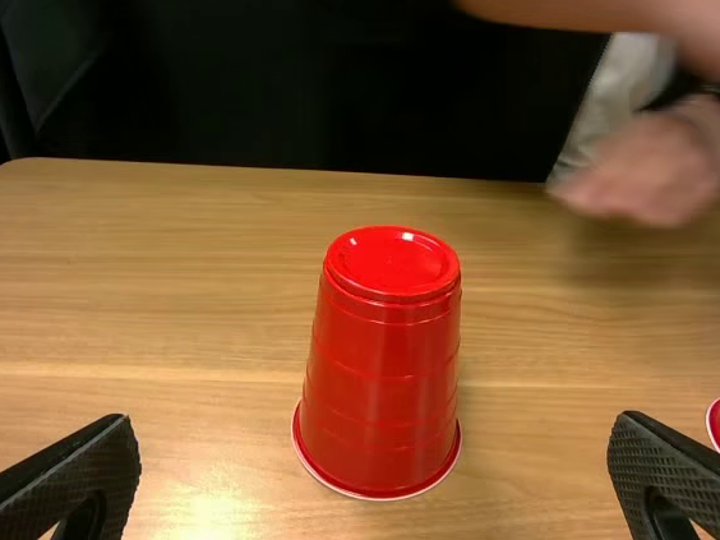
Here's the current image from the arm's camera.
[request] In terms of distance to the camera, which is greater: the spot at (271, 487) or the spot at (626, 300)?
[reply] Checking the spot at (271, 487) against the spot at (626, 300), the farther from the camera turns out to be the spot at (626, 300).
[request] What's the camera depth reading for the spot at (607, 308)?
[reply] Measured from the camera, the spot at (607, 308) is 402 millimetres away.
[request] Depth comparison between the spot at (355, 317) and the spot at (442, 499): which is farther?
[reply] As for the spot at (355, 317) and the spot at (442, 499), the farther away is the spot at (442, 499).
